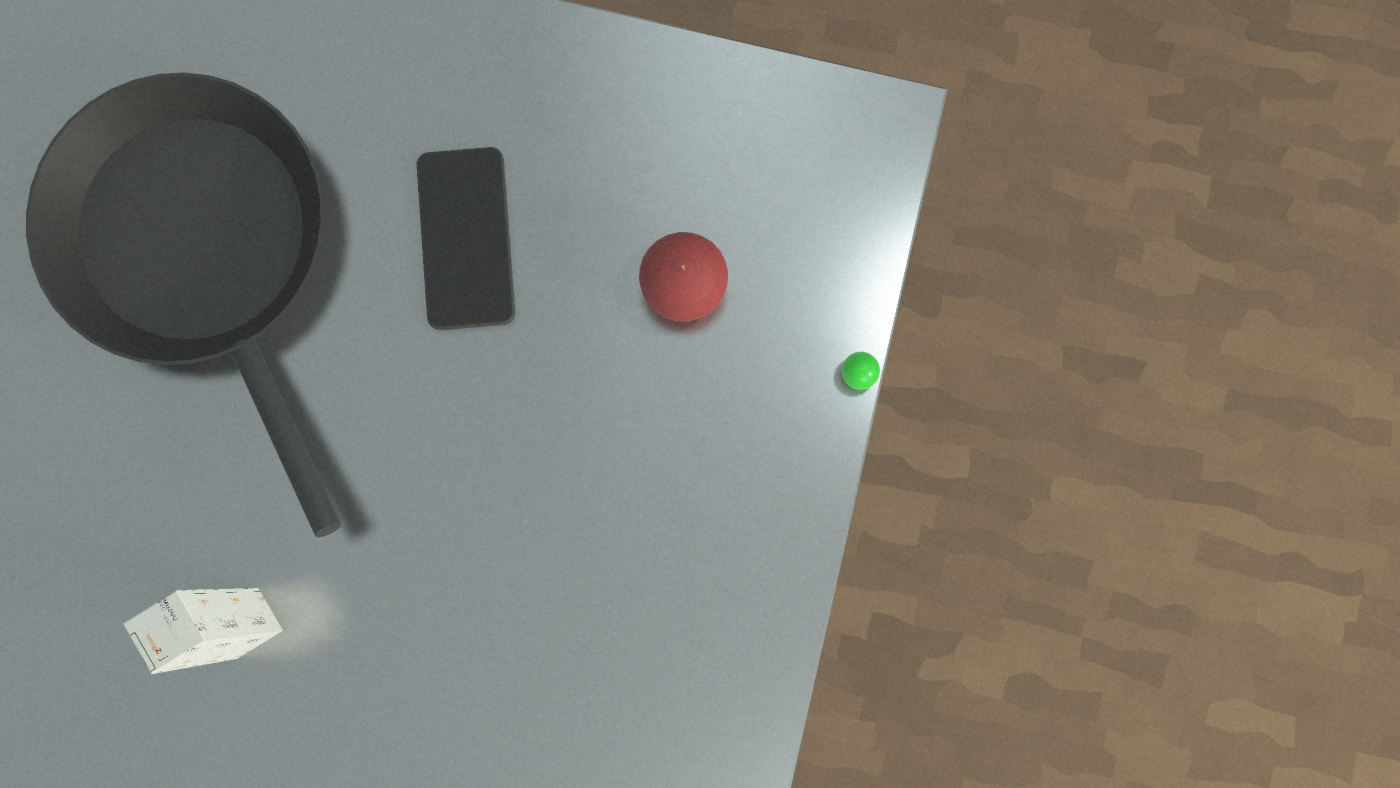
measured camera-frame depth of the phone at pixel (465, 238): 4.4 ft
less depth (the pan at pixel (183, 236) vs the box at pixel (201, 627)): the box
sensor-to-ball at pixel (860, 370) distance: 4.3 ft
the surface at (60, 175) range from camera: 4.3 ft
